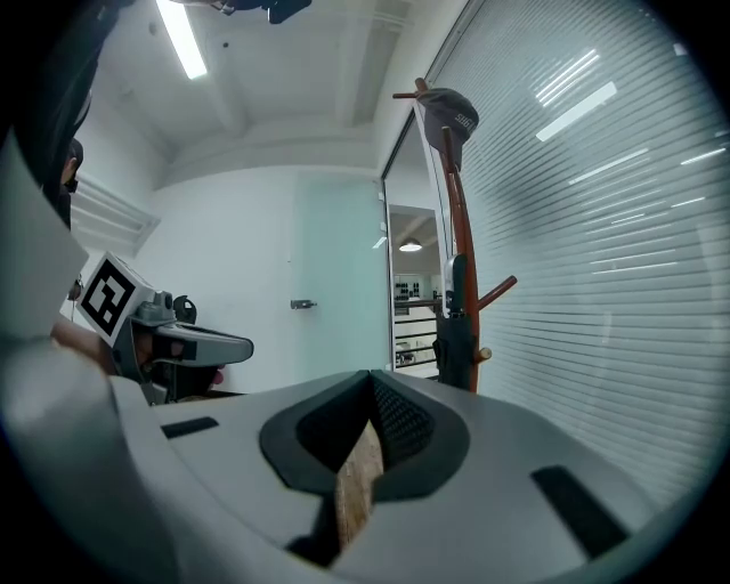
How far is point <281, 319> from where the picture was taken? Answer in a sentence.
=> The depth is 1.44 m.
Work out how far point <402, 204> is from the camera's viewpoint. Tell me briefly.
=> Roughly 1.91 m from the viewpoint.
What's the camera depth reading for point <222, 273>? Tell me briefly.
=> Depth: 1.36 m.
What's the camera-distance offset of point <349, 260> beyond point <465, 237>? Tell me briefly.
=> Looks like 1.29 m.
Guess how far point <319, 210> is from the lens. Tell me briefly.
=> Estimated at 1.55 m.
